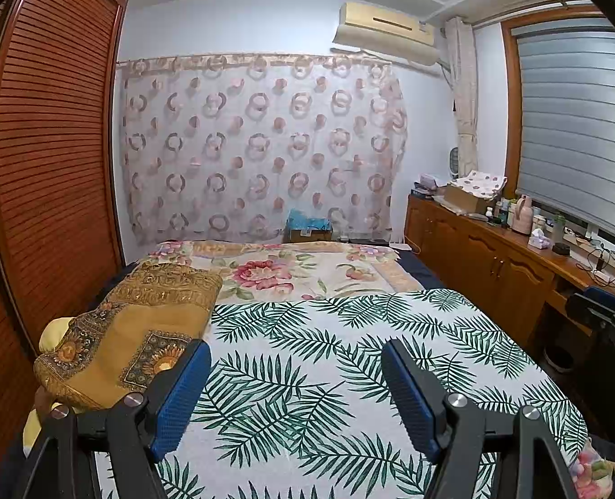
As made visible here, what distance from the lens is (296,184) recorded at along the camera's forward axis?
212.5 cm

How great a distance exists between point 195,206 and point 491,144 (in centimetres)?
233.8

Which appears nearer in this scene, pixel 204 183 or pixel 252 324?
pixel 252 324

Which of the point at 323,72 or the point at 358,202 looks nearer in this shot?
the point at 323,72

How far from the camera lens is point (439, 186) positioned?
1.962 metres

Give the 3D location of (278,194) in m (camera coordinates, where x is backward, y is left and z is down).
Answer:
(-2.125, 0.223, -0.423)

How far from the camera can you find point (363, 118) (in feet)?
6.557

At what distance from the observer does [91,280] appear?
0.868 metres

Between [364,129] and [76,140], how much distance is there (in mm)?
1916

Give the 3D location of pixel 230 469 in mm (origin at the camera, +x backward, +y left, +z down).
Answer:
(-214, 78, 226)

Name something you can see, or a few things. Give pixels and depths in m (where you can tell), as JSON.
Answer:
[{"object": "slatted wooden wardrobe", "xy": [31, 196]}, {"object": "floral bedspread", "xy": [293, 273], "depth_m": 1.245}]

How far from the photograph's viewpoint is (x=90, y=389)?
209 mm

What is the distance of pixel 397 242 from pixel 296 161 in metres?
1.112

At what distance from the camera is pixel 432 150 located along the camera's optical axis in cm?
217.1

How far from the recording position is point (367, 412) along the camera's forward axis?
0.297 metres

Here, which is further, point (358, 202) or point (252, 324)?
point (358, 202)

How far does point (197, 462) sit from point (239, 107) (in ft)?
6.881

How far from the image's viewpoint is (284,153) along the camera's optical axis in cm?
202.4
